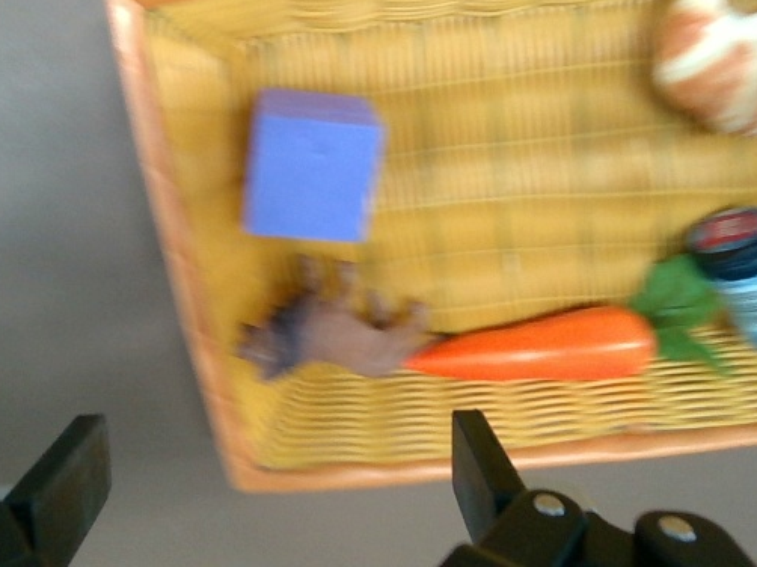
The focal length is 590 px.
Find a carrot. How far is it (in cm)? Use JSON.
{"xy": [605, 341], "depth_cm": 34.2}
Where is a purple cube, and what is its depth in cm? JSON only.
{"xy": [315, 144], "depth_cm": 27.6}
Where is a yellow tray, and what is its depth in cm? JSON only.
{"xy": [540, 175], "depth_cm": 34.5}
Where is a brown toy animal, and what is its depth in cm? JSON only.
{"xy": [312, 329], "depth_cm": 32.1}
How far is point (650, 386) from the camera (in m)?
0.352
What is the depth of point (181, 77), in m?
0.288
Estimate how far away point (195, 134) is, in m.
0.299
